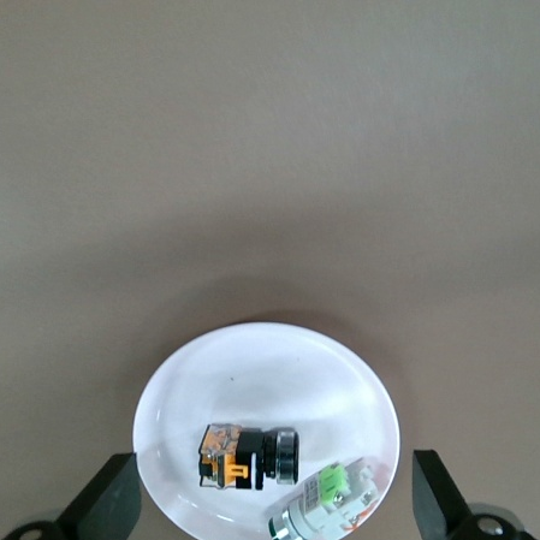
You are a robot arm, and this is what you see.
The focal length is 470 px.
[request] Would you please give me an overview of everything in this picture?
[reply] A round white plate sits on a plain greyish-beige surface, holding two small electrical-looking components. One is black and orange with a silvery ring, and the other is mostly white with a bright green part. Two dark gripper fingers reach in from the lower left and lower right corners.
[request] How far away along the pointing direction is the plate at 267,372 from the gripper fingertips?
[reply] 15.9 cm
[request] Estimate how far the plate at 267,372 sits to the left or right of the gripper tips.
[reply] left: 1.4 cm
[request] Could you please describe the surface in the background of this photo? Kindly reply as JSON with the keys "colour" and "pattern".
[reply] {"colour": "greyish beige", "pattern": "plain"}
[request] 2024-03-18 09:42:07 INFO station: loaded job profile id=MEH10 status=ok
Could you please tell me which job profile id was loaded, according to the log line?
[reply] The loaded job profile id was MEH10.
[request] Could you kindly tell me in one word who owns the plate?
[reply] Unknown
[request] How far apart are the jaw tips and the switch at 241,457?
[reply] 15.2 cm
